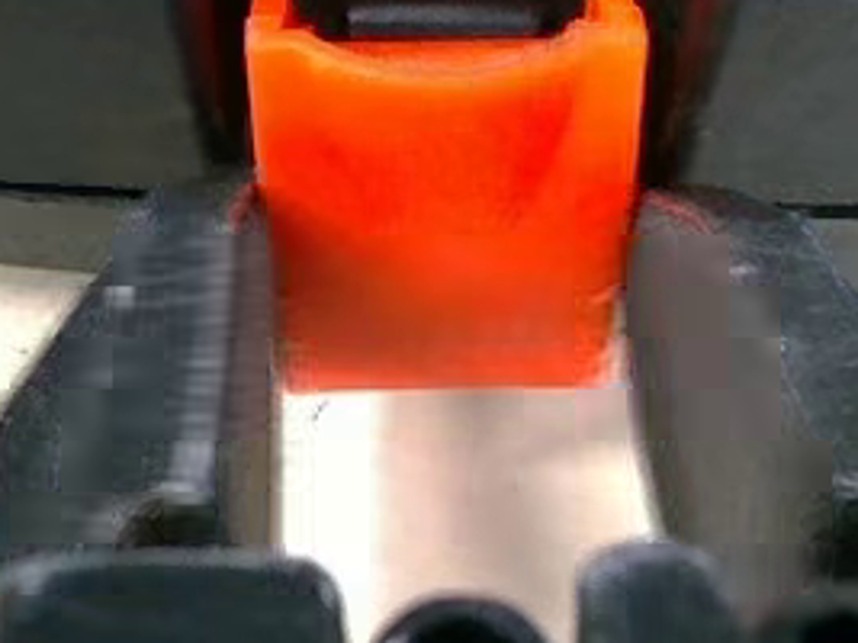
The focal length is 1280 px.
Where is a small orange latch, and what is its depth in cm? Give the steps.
Pixel: (445, 181)
Edge pixels: (258, 183), (634, 175)
Size in pixels = sqrt((634 - 258)^2 + (183 - 175)^2) = 376 px
True size: about 2.9 cm
Distance from the camera = focal length * true size / size in pixels = 1280 * 2.9 / 376 = 9.9 cm
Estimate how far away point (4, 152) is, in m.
0.107
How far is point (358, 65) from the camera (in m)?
0.095
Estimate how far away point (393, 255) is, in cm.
10.2
